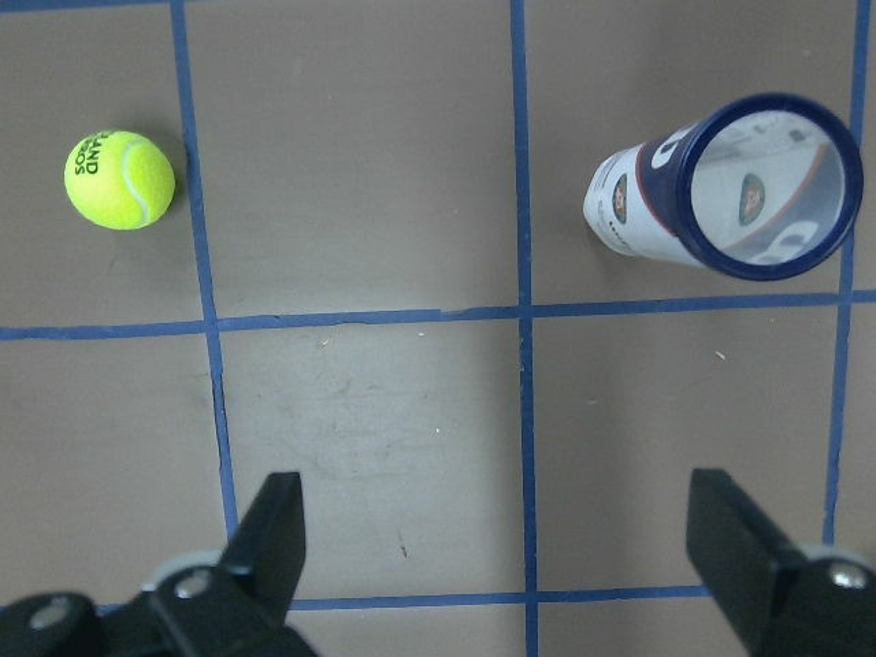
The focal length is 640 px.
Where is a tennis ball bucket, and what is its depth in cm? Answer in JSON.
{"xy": [749, 192], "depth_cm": 31.1}
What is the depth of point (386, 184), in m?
0.470
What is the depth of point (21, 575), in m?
0.528
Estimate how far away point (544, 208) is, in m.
0.472
